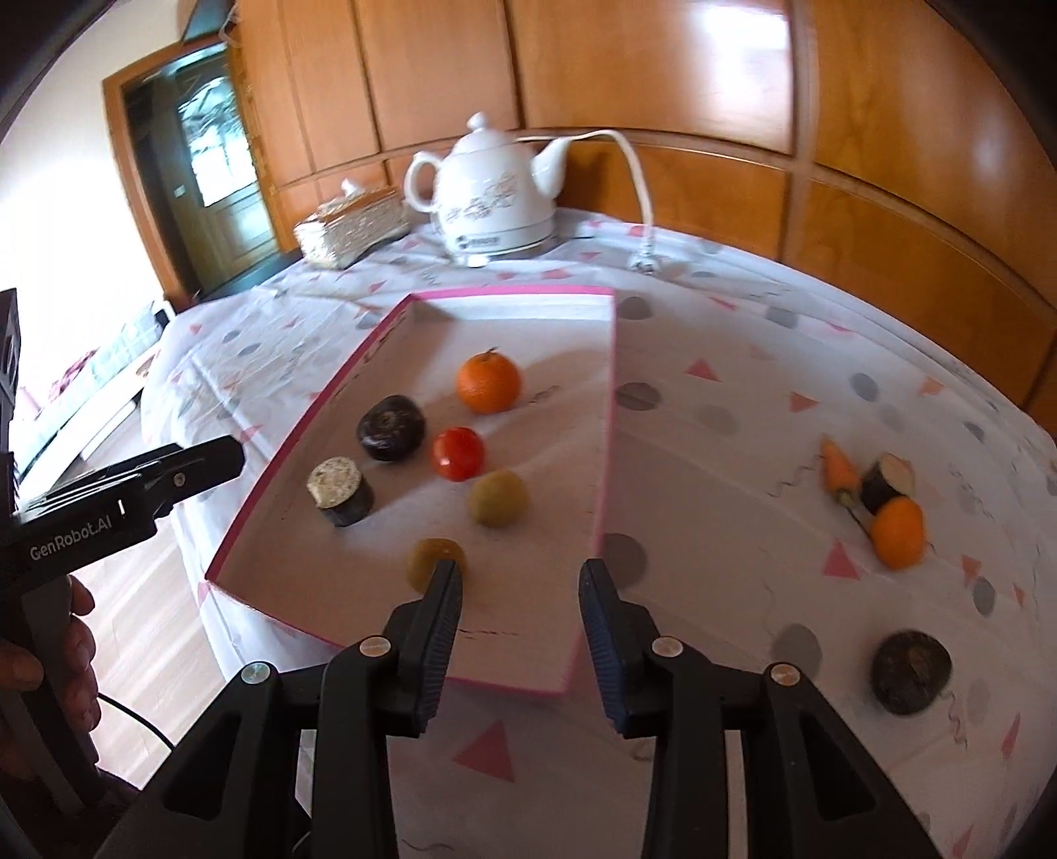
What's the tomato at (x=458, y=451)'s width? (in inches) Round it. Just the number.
1
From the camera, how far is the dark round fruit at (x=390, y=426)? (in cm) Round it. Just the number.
23
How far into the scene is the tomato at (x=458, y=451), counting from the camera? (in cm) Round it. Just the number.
21
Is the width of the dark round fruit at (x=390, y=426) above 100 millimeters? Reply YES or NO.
NO
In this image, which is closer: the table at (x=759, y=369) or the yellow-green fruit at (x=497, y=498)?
yellow-green fruit
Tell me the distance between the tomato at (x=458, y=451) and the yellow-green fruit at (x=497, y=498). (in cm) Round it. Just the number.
4
